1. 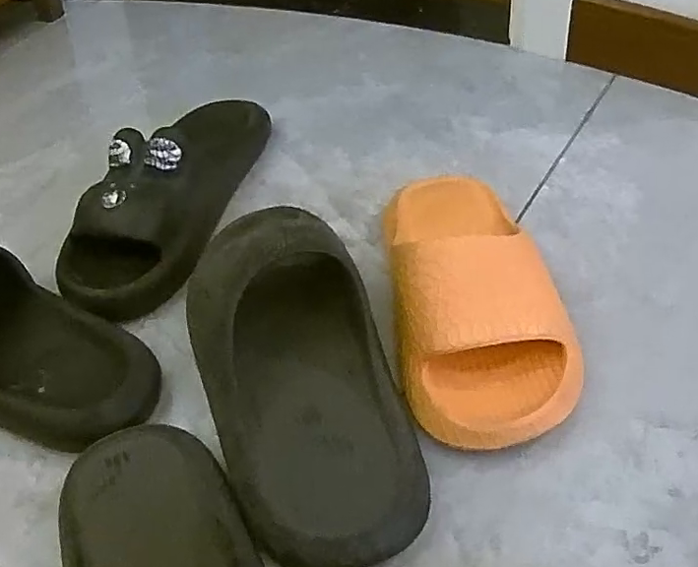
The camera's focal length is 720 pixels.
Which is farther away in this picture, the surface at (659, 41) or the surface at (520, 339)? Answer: surface at (659, 41)
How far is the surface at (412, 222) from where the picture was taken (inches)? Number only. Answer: 19.6
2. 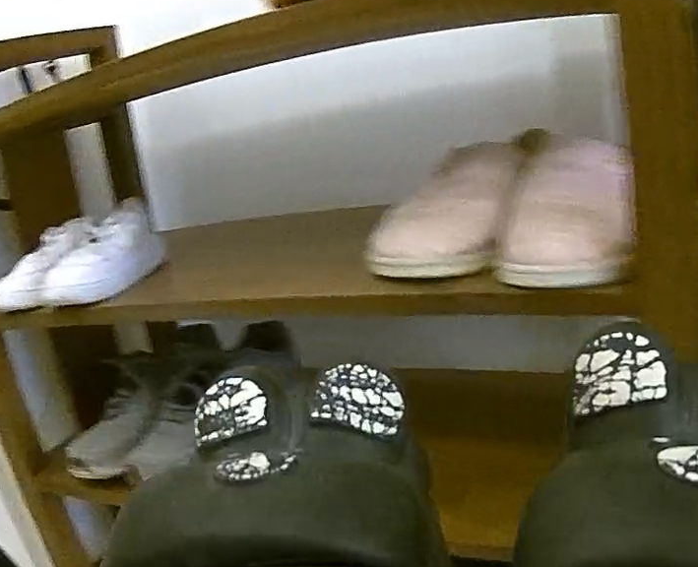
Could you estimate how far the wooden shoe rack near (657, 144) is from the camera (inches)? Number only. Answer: 14.4
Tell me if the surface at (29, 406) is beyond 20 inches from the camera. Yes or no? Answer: yes
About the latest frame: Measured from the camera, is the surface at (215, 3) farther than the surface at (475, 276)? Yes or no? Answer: yes
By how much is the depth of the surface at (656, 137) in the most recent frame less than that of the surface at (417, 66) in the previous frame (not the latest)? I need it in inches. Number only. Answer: 14.6
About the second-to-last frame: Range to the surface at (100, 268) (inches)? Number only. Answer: 19.4
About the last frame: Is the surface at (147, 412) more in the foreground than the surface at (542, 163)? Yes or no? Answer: no
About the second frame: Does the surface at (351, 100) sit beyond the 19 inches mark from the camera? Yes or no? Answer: yes
